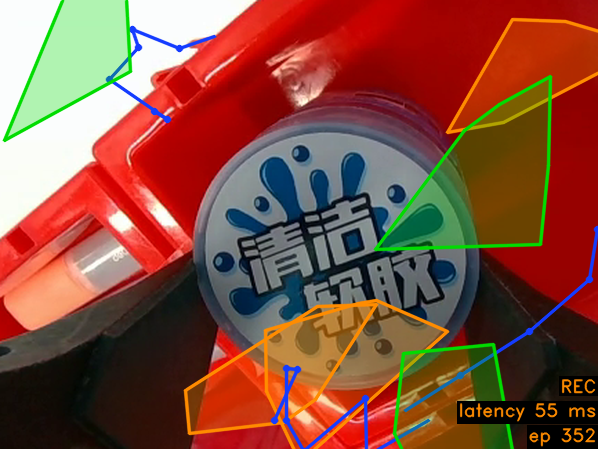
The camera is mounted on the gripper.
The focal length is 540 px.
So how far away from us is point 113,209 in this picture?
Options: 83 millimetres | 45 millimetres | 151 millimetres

151 millimetres

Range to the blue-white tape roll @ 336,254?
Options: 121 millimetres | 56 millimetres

121 millimetres

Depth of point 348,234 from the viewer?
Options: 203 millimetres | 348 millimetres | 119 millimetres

119 millimetres

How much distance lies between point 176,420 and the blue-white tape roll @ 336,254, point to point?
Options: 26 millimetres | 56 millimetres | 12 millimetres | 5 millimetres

56 millimetres

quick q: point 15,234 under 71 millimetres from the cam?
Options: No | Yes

No

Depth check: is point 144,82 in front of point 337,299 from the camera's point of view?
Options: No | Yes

No

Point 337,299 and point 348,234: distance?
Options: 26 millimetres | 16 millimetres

16 millimetres

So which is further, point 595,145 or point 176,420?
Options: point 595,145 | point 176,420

point 595,145

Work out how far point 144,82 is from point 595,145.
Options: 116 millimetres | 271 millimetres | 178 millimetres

178 millimetres

